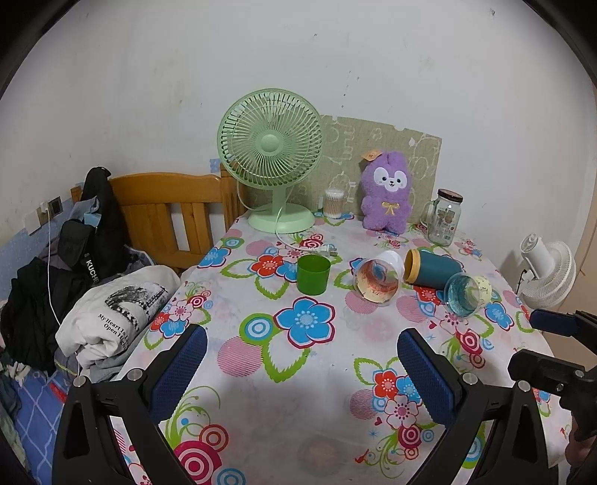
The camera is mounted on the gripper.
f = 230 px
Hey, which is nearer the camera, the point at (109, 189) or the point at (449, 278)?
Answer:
The point at (449, 278)
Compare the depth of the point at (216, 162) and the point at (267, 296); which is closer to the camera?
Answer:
The point at (267, 296)
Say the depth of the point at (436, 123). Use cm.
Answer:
48.6cm
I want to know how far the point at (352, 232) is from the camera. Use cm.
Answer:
55.5cm
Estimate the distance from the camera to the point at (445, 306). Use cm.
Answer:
33.6cm
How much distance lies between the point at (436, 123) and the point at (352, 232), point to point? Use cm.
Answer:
42.4cm
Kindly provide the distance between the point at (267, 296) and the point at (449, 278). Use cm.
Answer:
32.2cm
